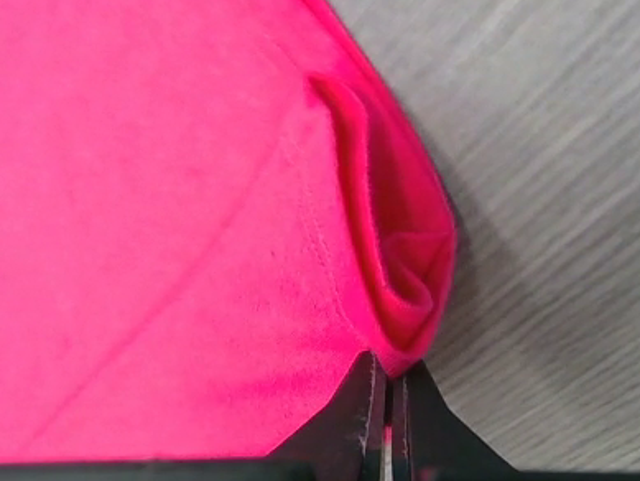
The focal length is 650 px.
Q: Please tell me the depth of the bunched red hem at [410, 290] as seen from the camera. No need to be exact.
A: about 16 centimetres
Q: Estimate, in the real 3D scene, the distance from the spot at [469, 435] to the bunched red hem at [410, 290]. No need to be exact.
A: about 7 centimetres
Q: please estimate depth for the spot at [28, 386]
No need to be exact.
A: about 32 centimetres
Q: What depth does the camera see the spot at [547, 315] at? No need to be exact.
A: about 15 centimetres
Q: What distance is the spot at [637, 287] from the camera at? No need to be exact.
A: about 14 centimetres
